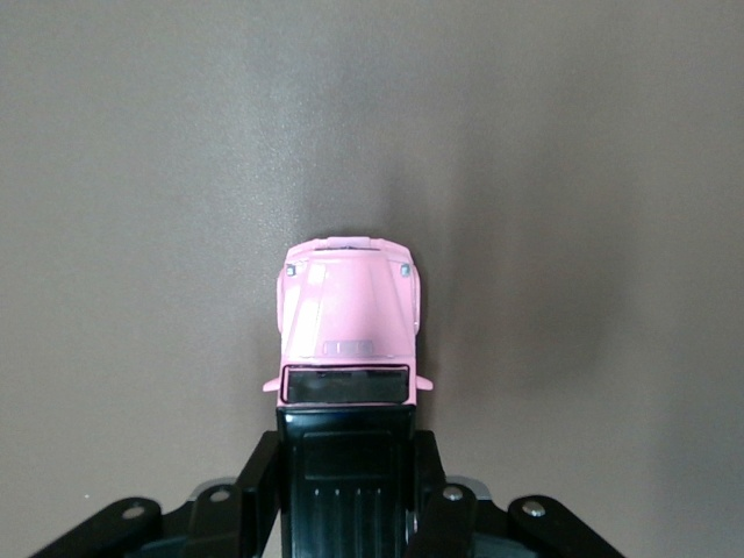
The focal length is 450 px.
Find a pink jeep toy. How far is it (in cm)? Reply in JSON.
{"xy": [347, 290], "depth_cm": 14.9}
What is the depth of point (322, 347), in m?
0.15
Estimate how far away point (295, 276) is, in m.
0.15
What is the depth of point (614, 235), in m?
0.18
